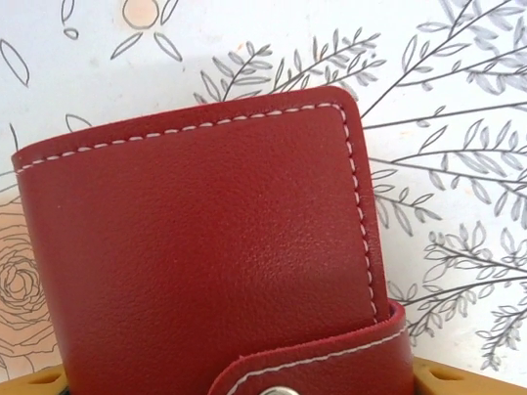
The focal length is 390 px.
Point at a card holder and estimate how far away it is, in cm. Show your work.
Location: (207, 265)
Opposite edges: (58, 341), (382, 269)
Span in the image = √((382 - 58)² + (341 - 269)²) = 332 px
Physical span ≈ 6.0 cm
Depth = focal length × physical span / span in the image = 390 × 6.0 / 332 = 7.0 cm
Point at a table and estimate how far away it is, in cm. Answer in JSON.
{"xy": [476, 147], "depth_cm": 9.8}
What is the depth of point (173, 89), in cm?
9.8
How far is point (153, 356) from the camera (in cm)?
6.4
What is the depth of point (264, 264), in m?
0.07
